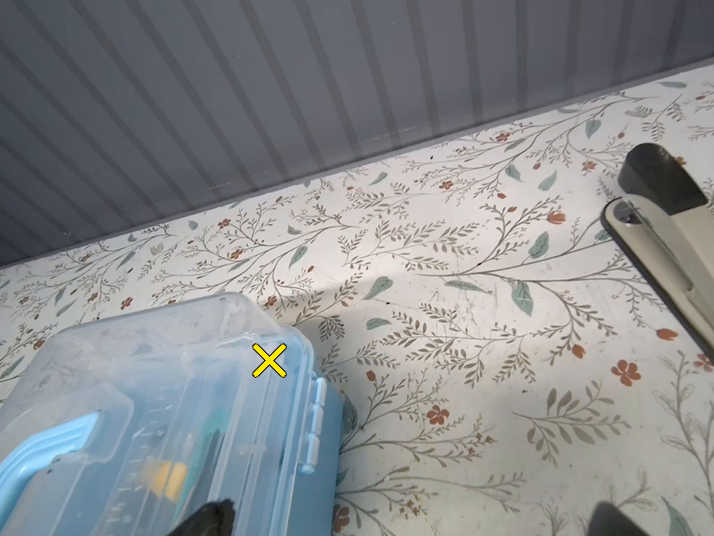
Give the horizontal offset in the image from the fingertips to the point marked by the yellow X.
Left 8.0 cm
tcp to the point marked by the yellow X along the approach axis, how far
About 12.0 cm
